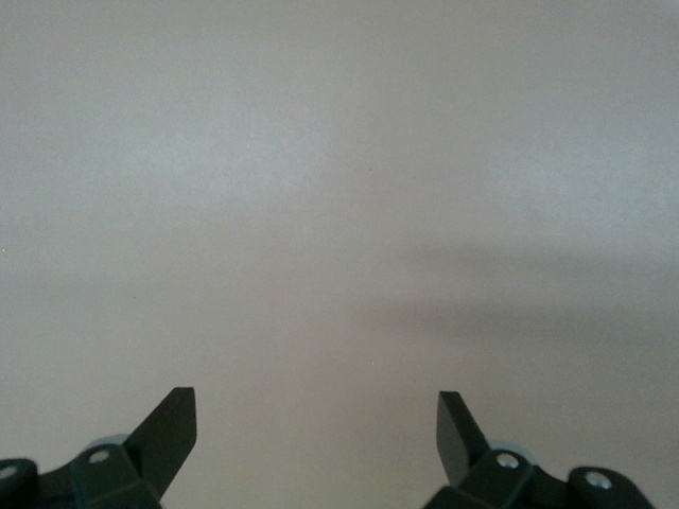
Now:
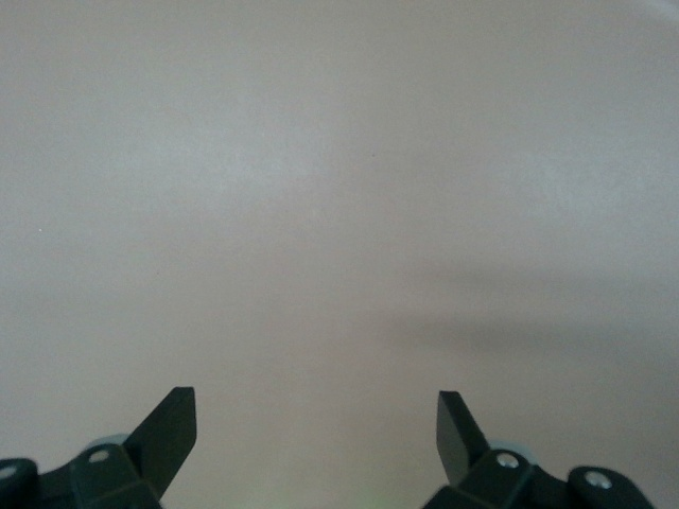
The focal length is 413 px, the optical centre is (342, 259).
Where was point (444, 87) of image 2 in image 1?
[448, 94]
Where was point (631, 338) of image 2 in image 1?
[649, 367]
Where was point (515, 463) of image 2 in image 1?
on the gripper
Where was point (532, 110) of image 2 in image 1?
[545, 120]
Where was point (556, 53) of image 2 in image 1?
[573, 57]
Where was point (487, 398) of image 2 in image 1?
[493, 430]
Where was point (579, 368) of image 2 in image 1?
[593, 399]
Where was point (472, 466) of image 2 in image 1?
on the gripper
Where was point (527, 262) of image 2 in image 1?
[538, 285]
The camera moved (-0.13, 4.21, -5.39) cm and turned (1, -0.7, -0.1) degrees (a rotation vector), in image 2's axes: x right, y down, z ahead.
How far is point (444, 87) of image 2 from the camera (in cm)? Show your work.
Match in image 1: (448, 94)
Lens distortion: small
Corrected for the turn = (448, 94) rotated by (-1, 0.7, 0.1) degrees = (453, 102)
Disparity in y = 102 - 87 = 15 px
Pixels from centre = 102 - 259 = -157 px
Depth = (focal length * move down - pixels from centre * move ahead) / disparity = (413 * 4.21 - (-157) * (-5.39)) / 15 = (1738.73 - 846.23) / 15 = 892.5 / 15 = 59.5 cm
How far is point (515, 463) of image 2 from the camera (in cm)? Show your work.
Match in image 1: it moves with the camera, so can't triangulate
Depth by eye ≈ 10.3 cm
